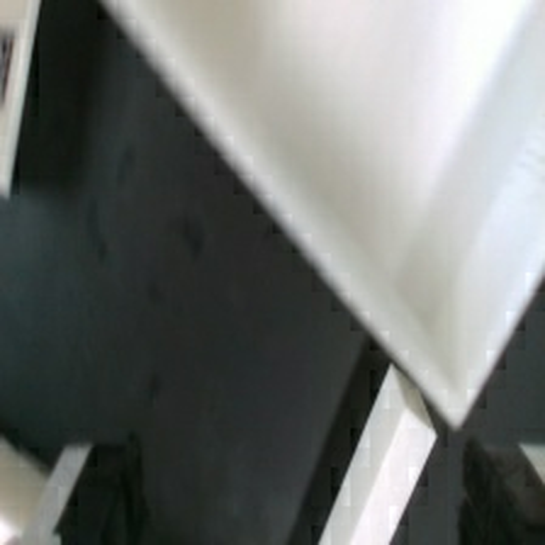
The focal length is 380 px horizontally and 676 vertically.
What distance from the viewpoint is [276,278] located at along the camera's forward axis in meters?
0.229

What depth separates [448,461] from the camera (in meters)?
0.249

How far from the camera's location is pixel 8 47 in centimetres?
20.7

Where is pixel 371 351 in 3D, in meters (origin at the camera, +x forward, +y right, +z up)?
(0.237, 0.058, -0.029)

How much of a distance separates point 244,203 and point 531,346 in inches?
7.08

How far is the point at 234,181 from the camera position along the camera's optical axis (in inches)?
8.63

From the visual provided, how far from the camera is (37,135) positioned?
216mm

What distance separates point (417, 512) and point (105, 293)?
0.704 feet

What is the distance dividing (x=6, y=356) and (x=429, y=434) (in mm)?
256

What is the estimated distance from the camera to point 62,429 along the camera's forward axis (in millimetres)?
249

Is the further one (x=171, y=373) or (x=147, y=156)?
(x=171, y=373)

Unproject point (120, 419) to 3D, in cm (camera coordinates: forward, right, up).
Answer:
(24.7, -10.0, -5.5)

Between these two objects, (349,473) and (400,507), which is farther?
(349,473)

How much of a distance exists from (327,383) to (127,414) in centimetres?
12.8

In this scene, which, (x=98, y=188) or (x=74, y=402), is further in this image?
(x=74, y=402)

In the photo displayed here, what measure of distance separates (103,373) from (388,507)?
178 millimetres

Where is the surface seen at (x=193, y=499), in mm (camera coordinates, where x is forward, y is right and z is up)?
(257, -55, -87)

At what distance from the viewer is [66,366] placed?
241 millimetres

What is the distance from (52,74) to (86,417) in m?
0.119

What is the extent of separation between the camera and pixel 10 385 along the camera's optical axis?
0.801 ft

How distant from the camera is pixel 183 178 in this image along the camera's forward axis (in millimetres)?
219
